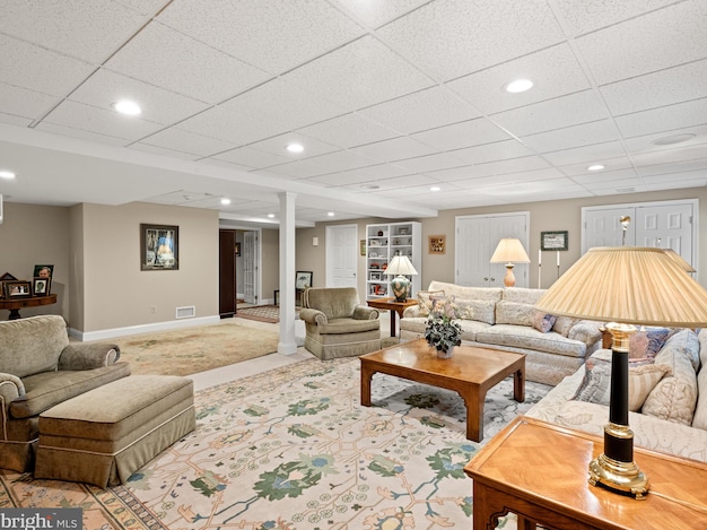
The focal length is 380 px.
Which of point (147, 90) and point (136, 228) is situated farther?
point (136, 228)

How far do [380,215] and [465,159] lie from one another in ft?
13.4

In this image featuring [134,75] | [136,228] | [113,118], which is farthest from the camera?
[136,228]

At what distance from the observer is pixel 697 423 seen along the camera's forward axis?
1693 mm

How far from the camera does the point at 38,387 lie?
8.30 feet

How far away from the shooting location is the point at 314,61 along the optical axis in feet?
6.36

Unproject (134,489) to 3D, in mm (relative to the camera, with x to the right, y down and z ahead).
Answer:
(-1223, 1259, 2148)

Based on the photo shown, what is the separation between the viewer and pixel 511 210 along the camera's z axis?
6.89m

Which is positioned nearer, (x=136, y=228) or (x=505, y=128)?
(x=505, y=128)

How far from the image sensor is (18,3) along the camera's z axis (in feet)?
4.88

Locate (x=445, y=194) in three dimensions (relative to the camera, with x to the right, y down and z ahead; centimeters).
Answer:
(144, -109, 595)

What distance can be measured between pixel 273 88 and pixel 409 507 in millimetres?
2441

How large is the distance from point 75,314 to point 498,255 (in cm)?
686

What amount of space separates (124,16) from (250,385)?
3.21 m

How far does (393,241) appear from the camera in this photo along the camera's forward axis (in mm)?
8675

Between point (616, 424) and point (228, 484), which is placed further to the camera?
point (228, 484)

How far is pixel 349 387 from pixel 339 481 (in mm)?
1601

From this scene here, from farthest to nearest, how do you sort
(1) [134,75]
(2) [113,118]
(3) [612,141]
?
(3) [612,141] → (2) [113,118] → (1) [134,75]

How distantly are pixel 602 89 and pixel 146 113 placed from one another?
2884mm

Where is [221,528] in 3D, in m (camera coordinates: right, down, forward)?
(-0.63, 1.27, 1.84)

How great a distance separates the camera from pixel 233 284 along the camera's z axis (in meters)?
8.23

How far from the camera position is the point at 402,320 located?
18.0ft

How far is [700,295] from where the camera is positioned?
1010 millimetres
